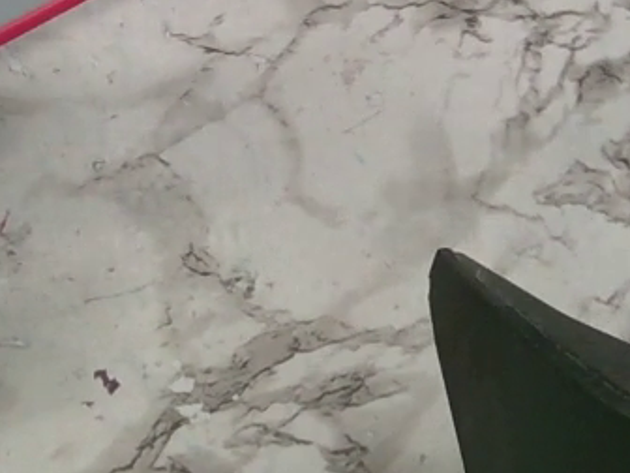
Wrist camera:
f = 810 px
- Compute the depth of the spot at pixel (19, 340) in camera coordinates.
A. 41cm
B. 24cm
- B
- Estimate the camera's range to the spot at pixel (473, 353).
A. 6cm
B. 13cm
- B
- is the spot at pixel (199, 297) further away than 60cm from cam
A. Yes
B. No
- B
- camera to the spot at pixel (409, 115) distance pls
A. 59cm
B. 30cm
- B
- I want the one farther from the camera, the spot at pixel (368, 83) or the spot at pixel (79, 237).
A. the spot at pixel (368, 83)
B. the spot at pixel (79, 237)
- A
